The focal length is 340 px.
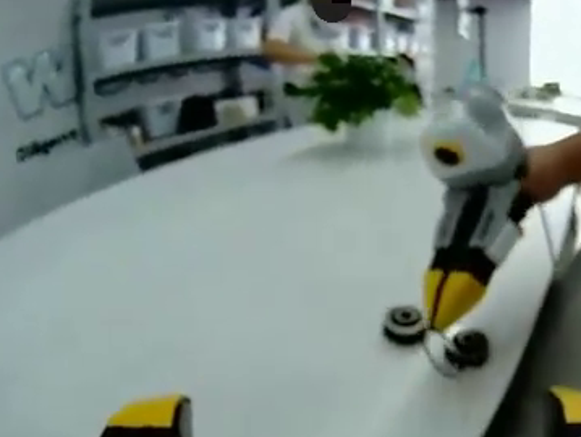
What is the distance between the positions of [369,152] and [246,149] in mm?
470

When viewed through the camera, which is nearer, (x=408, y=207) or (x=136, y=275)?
(x=136, y=275)

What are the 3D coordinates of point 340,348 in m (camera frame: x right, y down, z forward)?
(0.044, 0.122, 0.304)

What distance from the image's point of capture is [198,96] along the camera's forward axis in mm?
2309

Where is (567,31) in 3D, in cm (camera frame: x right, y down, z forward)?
(355.0, -270.0, 304.3)

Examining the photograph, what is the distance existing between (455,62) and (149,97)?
13.316 ft

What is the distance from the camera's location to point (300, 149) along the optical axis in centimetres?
111.3

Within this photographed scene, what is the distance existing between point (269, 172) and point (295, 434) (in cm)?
73.0

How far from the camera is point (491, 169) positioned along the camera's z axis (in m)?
0.225

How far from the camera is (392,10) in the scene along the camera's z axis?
3186 mm

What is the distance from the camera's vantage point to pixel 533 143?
98.6cm

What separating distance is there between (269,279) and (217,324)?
97mm

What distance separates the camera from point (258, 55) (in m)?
2.486

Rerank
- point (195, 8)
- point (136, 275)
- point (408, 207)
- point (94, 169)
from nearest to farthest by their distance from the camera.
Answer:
point (136, 275) → point (408, 207) → point (94, 169) → point (195, 8)

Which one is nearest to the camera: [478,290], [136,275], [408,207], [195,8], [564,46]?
[478,290]

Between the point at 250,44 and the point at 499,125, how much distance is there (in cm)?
247.5

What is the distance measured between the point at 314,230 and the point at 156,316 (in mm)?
276

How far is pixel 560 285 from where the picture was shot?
0.311 m

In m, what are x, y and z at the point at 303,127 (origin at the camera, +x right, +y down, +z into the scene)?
(0.051, -0.426, 1.576)

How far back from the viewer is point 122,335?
1.185 feet

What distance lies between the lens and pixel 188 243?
567 mm

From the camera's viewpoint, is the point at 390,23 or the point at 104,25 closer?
the point at 104,25

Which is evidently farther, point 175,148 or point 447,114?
point 175,148
